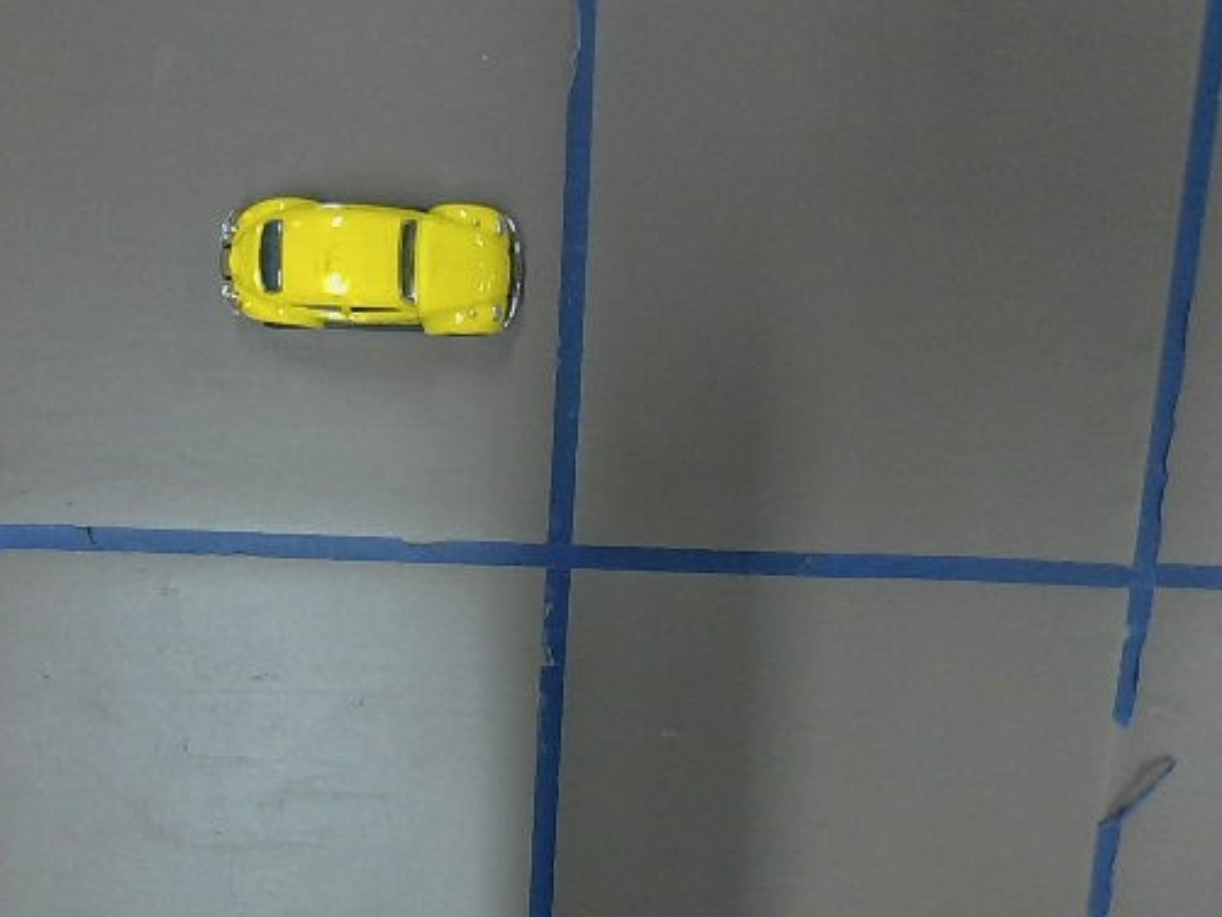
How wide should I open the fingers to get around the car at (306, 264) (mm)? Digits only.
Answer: 44
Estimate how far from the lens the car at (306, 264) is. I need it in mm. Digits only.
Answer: 414
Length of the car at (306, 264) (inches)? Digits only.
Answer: 4.5
